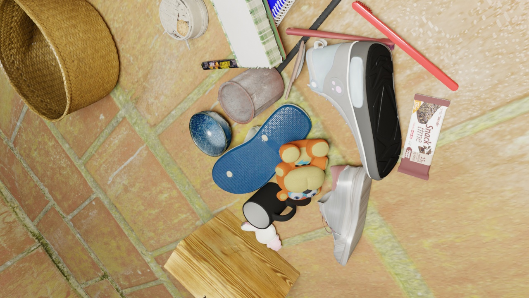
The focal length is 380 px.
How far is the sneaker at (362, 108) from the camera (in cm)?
68.0
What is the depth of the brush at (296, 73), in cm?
72.0
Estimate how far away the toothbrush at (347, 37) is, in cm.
64.8
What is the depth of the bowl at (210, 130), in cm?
90.7
